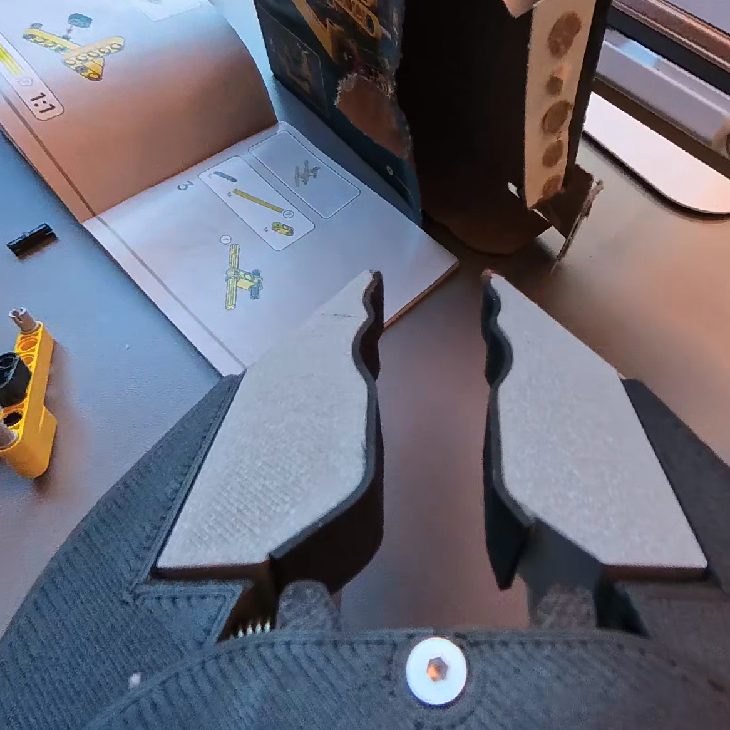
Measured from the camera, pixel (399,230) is 21.5 centimetres away.
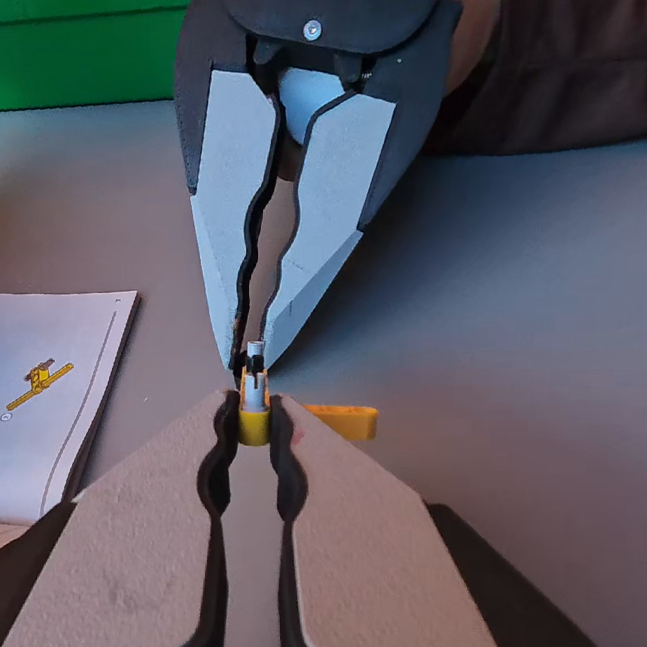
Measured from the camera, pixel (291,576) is 7.6 centimetres away.
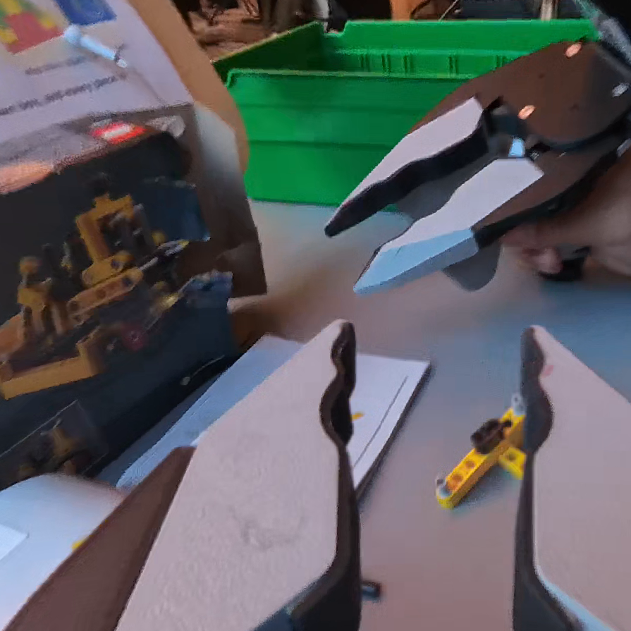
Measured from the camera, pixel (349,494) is 8.3 centimetres away.
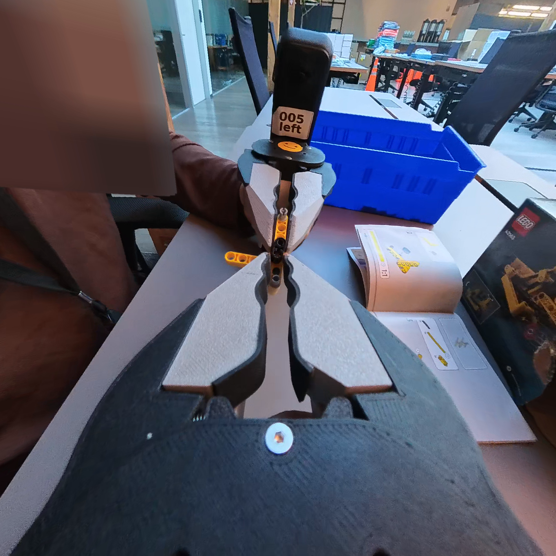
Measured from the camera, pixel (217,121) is 355.8 centimetres away.
